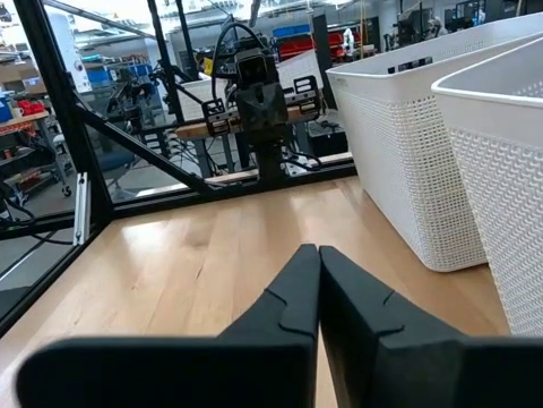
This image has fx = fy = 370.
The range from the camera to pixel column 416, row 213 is 0.373 metres.
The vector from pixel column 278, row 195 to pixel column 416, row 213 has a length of 0.357 metres.
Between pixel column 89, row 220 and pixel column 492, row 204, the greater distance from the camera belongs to pixel column 89, row 220.
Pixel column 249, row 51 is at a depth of 0.566 metres.
